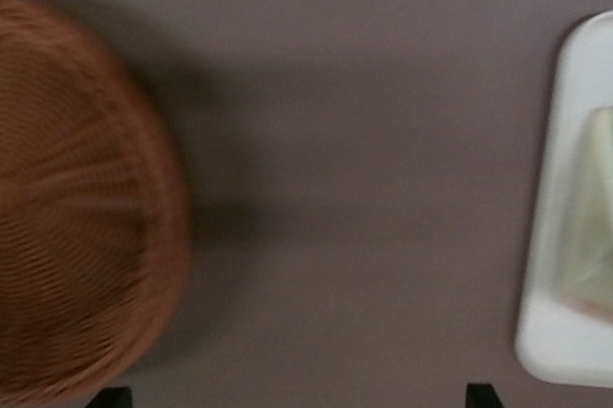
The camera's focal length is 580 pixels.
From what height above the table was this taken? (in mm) It's 392 millimeters up.
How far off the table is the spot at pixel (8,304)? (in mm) It's 18 millimeters up.
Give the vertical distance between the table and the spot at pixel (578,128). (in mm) Its height is 0 millimeters.
